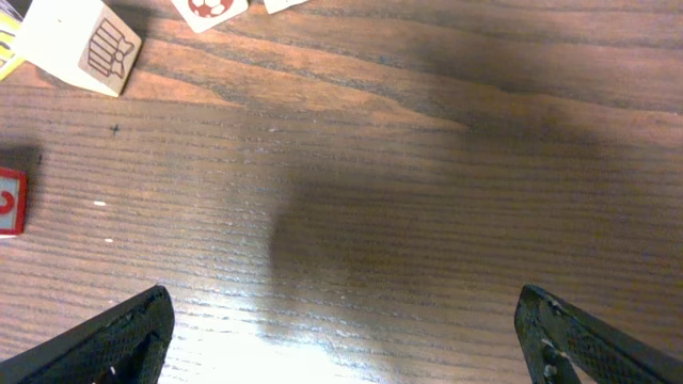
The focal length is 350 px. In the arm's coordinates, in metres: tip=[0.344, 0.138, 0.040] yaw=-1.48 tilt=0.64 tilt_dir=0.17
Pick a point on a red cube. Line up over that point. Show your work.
Red cube: pixel (15, 185)
Going straight down, the gripper lands at: (344, 300)
Gap right in the picture ~ -0.146 m
Gap up in the picture ~ 0.046 m
Picture right, in the arm's axes = (cos(yaw), sin(yaw)) = (cos(-1.48), sin(-1.48)) = (0.091, -0.996)
Picture up, in the arm's axes = (-sin(yaw), cos(yaw)) = (0.996, 0.091)
Move = gap right * picture right + gap up * picture up = -0.146 * (0.091, -0.996) + 0.046 * (0.996, 0.091) = (0.033, 0.150) m
New position = tip + move = (0.344, 0.138) + (0.033, 0.150) = (0.377, 0.288) m
Distance to move = sqrt(0.033**2 + 0.150**2) = 0.154 m
Lined up already (within 0.02 m)? 0.154 >= 0.02, so no
